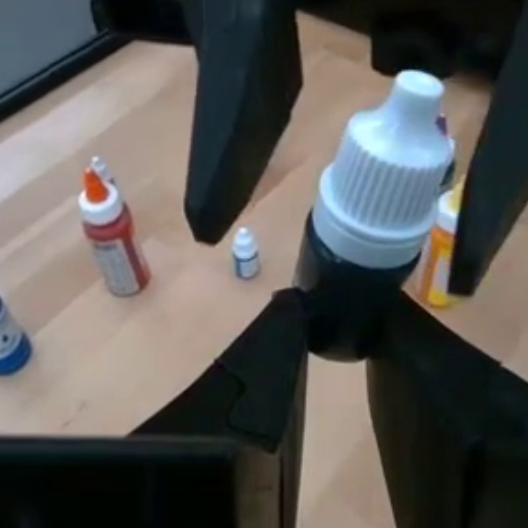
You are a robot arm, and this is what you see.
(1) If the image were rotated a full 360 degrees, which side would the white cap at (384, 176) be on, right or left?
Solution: right
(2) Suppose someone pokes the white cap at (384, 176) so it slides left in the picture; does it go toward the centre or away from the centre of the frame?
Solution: toward the centre
